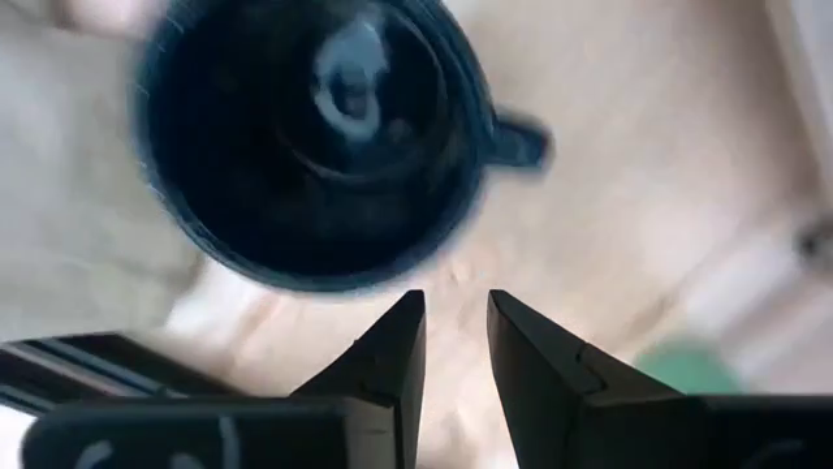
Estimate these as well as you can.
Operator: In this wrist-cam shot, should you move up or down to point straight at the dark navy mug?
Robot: up
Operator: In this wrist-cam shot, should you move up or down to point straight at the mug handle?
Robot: up
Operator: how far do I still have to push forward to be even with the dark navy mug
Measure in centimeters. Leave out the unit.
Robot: 9.2
